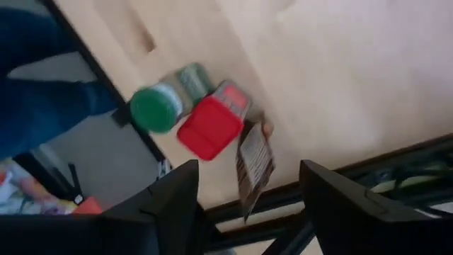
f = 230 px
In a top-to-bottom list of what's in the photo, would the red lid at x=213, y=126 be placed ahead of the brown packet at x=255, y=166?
yes
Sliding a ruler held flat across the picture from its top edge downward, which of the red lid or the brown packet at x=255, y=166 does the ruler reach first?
the red lid
